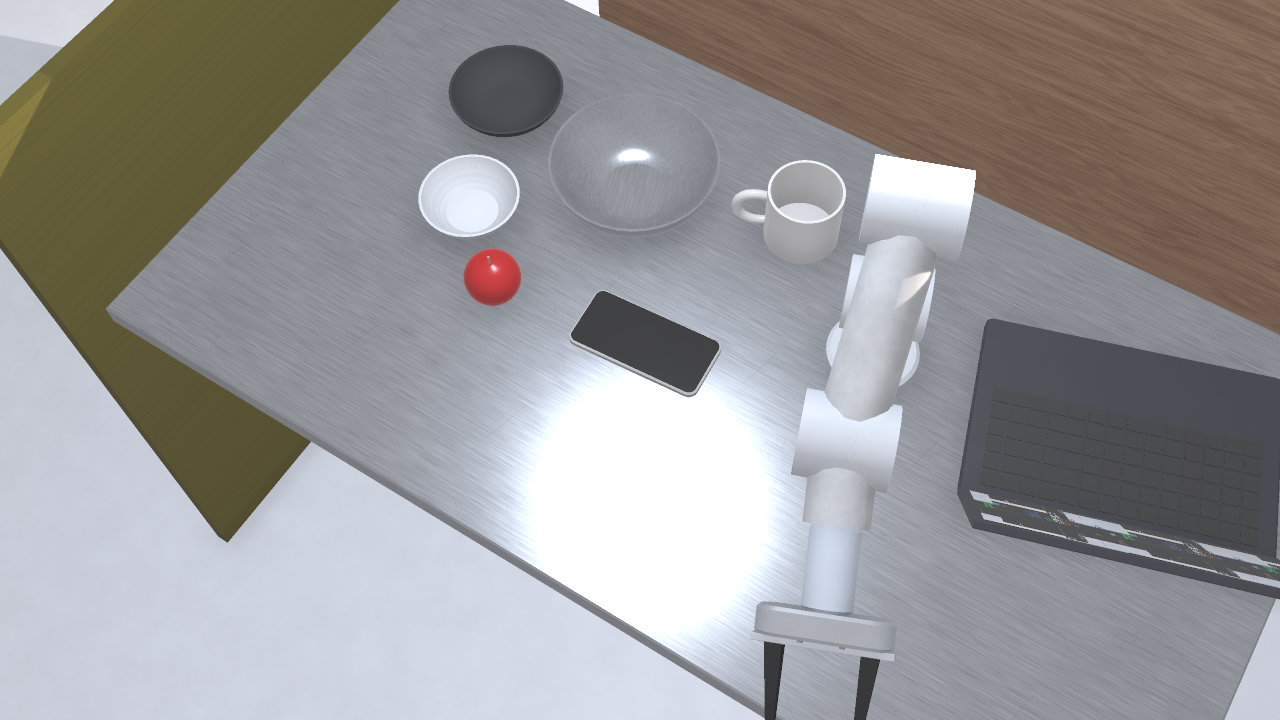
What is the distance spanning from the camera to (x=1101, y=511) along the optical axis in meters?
1.327

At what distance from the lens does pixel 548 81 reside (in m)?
1.598

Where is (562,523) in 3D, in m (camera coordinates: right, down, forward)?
(-0.076, 0.160, 1.345)

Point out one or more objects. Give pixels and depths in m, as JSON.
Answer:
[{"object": "mug", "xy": [802, 201], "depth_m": 1.519}, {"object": "bowl", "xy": [506, 90], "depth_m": 1.608}]

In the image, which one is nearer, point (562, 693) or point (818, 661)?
point (818, 661)

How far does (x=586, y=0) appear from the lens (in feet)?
9.054

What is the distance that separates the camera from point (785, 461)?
4.504 feet

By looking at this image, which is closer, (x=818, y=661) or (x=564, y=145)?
(x=818, y=661)

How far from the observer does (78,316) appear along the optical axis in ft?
5.327

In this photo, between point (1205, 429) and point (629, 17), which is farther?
point (629, 17)

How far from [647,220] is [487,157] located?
7.51 inches

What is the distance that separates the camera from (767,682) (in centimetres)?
111.4

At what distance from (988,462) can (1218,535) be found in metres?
0.223

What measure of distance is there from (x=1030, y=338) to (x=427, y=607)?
110.7 centimetres

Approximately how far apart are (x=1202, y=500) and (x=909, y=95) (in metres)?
0.832

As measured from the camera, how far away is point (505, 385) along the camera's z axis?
4.662 feet

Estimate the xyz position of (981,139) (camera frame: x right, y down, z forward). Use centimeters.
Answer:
(48.4, -31.3, 195.4)

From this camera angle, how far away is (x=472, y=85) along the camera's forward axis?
1.602 m
